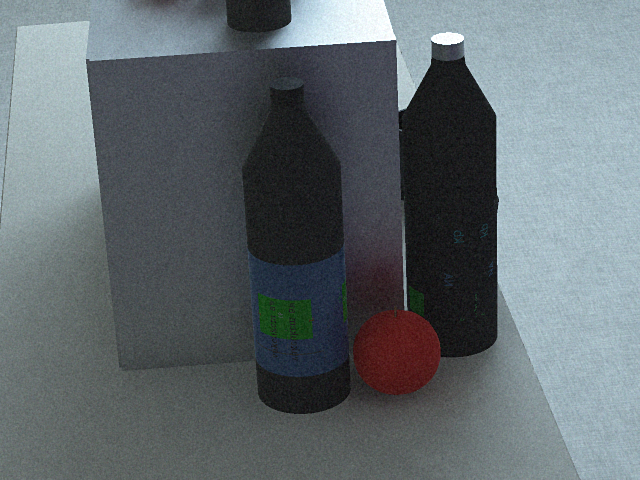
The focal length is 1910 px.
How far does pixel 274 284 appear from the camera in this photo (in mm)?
1708

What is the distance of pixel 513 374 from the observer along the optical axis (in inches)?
71.23

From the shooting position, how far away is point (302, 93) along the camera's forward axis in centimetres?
166.0

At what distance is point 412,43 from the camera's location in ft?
16.559

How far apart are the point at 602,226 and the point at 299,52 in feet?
7.904

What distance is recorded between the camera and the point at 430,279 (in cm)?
181.1

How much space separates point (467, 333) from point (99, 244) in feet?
1.551

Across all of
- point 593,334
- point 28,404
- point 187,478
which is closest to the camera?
point 187,478

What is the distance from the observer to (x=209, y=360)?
185.1 centimetres

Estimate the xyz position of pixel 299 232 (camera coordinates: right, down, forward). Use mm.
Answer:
(-18, -7, 1679)

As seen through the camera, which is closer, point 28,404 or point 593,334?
point 28,404

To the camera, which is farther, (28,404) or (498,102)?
(498,102)

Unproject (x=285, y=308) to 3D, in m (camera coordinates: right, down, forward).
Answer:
(-0.031, 0.062, 1.715)

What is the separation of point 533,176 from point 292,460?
2652mm

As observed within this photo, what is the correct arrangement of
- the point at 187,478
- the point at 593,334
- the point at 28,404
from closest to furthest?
the point at 187,478 < the point at 28,404 < the point at 593,334

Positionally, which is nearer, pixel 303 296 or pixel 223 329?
pixel 303 296

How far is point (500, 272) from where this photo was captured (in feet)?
12.717

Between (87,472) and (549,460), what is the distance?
1.339 feet

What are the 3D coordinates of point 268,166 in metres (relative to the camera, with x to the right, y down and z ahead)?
(-0.045, -0.064, 1.664)

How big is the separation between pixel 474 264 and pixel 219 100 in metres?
0.289

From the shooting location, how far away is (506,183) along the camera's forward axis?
4.251 m

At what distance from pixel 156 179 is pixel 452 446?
0.365 meters

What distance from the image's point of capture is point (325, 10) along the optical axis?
1794 mm
